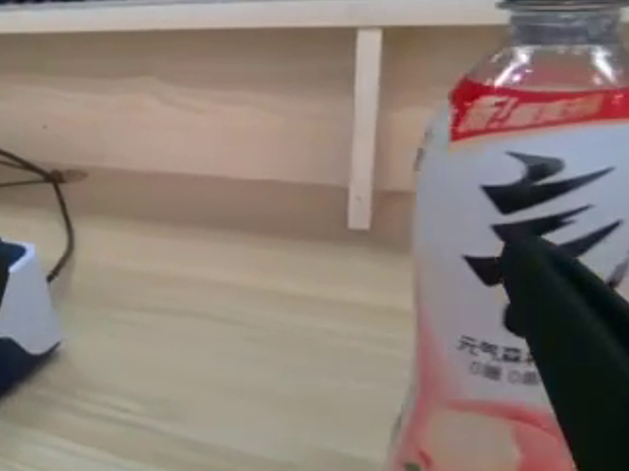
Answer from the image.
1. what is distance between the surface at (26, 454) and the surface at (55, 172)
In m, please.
0.454
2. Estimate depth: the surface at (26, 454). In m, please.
0.287
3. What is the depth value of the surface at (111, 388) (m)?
0.338
